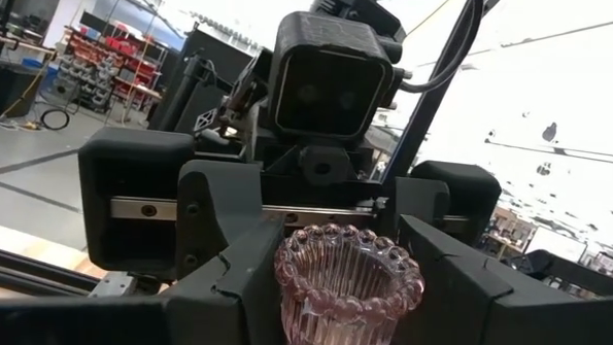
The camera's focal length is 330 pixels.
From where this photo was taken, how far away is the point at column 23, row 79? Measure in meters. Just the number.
2.686
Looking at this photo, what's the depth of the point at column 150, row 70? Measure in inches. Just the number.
146.1
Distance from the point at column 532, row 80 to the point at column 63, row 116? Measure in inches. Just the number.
190.6
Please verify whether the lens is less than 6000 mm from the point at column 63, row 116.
yes
